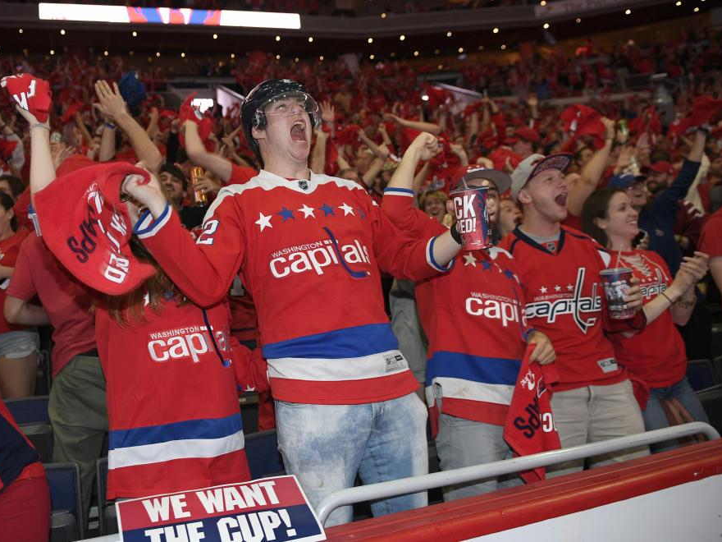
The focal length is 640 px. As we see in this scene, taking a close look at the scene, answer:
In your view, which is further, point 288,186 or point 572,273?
point 572,273

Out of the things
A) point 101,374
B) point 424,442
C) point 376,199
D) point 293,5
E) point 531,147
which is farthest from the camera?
point 293,5

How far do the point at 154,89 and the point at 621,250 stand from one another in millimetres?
18926

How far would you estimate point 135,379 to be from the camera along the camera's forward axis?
2158 millimetres

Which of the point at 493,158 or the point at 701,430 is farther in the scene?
the point at 493,158

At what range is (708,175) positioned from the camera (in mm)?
7803

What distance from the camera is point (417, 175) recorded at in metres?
5.15

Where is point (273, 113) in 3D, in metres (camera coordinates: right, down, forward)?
(-0.32, -0.57, 2.31)

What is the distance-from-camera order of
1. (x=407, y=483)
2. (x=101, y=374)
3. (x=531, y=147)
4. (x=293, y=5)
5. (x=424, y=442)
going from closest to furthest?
(x=407, y=483)
(x=424, y=442)
(x=101, y=374)
(x=531, y=147)
(x=293, y=5)

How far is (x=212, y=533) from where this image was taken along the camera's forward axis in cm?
135

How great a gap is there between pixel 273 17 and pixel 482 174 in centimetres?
2241

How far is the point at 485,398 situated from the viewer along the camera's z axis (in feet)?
8.60

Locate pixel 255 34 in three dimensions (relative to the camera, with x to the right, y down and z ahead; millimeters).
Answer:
(-3951, -8839, 23996)

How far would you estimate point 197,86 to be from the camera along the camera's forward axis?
21.2 metres

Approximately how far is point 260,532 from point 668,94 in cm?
2073

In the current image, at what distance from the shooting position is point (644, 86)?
69.3 ft

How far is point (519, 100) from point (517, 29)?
6.80 meters

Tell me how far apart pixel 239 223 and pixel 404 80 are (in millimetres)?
20935

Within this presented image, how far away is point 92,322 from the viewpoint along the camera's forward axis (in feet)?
10.1

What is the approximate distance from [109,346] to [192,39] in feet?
79.7

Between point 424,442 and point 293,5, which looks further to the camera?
point 293,5

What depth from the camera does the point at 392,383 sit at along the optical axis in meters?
2.05

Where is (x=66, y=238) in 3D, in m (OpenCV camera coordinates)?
(-0.78, -0.09, 1.69)
